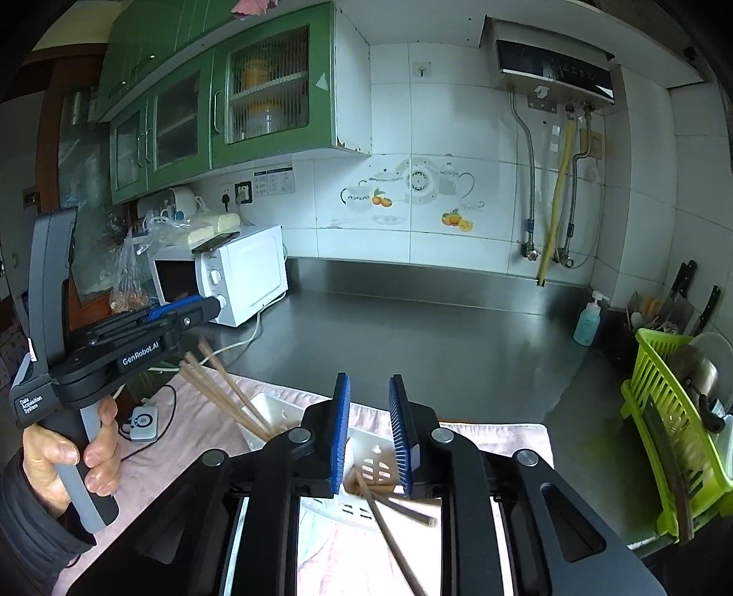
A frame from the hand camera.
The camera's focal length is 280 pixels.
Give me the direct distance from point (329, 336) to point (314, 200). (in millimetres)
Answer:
About 491 mm.
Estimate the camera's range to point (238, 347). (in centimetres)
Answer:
About 69.7 cm.
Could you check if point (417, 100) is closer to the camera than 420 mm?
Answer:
No.
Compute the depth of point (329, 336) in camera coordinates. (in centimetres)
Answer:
About 75.2 cm.
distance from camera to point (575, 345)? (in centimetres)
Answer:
About 66.2 cm.
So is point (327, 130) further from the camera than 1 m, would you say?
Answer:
No.
